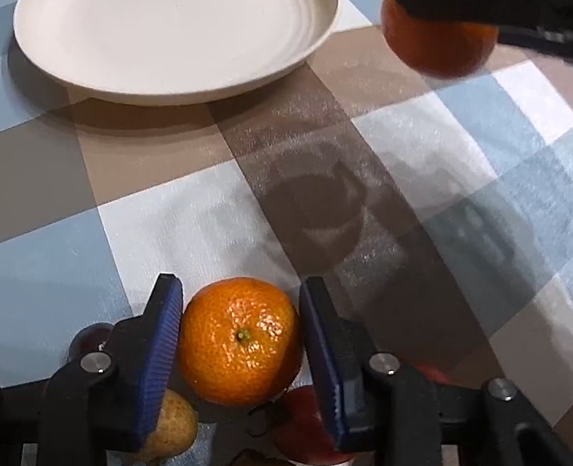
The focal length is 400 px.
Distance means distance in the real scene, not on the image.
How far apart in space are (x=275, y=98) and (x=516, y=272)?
0.510 feet

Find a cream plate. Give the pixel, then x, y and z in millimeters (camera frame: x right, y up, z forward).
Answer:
(120,49), at (-92, 102, 193)

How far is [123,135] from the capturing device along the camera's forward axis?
0.577 ft

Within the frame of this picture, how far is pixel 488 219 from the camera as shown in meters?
0.19

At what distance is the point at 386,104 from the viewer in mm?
211

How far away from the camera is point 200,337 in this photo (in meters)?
0.11

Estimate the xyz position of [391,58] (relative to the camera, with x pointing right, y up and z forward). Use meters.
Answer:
(0.068, 0.106, 0.228)

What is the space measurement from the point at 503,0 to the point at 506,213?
13.7cm

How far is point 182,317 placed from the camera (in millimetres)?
118

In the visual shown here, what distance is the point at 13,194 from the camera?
0.506 ft

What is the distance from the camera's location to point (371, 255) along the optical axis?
173mm

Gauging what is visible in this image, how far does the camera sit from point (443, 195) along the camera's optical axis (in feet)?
0.63

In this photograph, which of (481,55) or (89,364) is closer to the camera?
(89,364)

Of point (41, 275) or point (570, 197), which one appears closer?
point (41, 275)

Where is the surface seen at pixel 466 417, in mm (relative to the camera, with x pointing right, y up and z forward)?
(39, -40, 72)

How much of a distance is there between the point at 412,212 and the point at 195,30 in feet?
0.52

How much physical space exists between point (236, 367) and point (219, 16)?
0.20m

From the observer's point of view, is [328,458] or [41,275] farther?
[41,275]
